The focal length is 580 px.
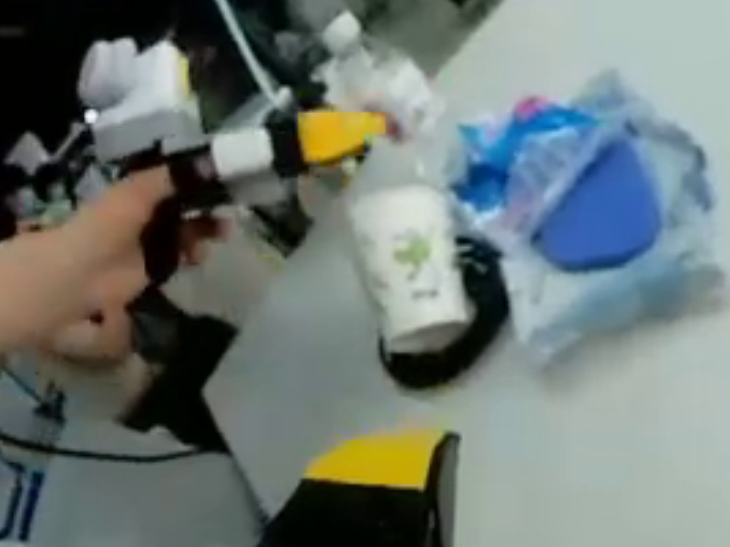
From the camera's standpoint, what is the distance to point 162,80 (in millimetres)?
326

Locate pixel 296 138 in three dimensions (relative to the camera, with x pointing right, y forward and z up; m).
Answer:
(-0.040, 0.319, 0.073)

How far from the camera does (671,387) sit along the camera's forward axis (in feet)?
0.69

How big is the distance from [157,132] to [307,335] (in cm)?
27.3

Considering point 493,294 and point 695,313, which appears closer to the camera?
point 695,313

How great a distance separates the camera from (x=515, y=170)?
317 mm

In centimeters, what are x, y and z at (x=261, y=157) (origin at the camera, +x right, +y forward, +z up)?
(-6.1, 32.2, 6.2)

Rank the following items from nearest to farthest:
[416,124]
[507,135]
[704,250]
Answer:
1. [704,250]
2. [507,135]
3. [416,124]

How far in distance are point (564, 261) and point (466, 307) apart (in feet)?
0.22

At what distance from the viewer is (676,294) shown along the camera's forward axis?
0.23 m

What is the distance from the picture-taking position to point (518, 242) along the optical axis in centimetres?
33.5

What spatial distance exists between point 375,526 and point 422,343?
0.847 ft

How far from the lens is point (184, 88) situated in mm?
337

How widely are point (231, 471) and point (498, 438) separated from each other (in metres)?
0.32

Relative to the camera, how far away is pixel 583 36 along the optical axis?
511 mm

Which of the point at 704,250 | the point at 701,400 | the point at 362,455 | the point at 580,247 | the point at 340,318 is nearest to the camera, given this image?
the point at 362,455

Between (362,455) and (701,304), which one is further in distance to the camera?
(701,304)

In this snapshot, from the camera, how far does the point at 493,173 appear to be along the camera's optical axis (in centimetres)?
38.6

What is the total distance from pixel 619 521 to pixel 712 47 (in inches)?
12.79

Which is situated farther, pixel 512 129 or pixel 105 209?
pixel 512 129

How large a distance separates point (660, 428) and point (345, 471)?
15.8cm

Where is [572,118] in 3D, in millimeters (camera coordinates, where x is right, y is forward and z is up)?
(138, 359, 104)

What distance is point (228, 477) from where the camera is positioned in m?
0.51
